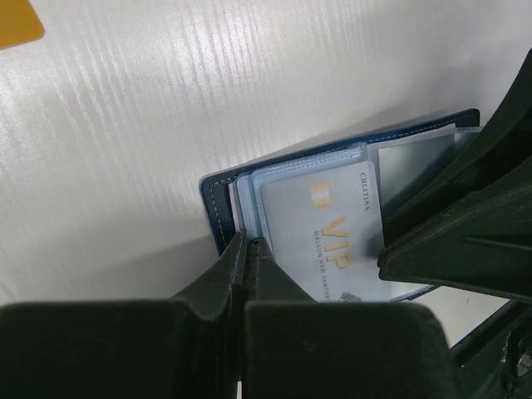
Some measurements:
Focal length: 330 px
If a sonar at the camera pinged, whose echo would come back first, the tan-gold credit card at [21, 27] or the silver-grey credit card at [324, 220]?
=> the tan-gold credit card
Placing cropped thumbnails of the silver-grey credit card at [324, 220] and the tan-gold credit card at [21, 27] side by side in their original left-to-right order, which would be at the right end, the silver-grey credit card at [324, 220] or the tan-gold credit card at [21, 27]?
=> the silver-grey credit card
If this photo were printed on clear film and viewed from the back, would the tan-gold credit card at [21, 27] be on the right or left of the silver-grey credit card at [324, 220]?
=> right
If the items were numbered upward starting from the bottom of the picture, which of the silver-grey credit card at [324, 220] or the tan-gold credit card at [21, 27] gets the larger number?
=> the tan-gold credit card
